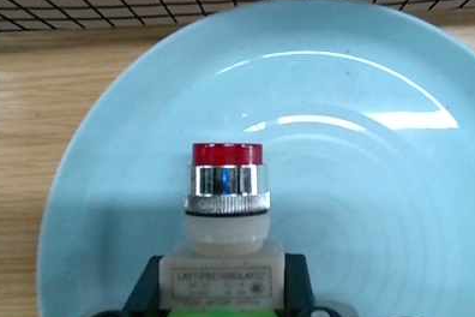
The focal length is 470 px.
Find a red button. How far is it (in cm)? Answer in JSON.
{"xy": [206, 154], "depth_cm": 14.2}
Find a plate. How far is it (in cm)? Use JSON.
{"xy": [425, 197], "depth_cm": 18.2}
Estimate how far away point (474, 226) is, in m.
0.180
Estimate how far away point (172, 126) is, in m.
0.185
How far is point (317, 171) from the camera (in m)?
0.185
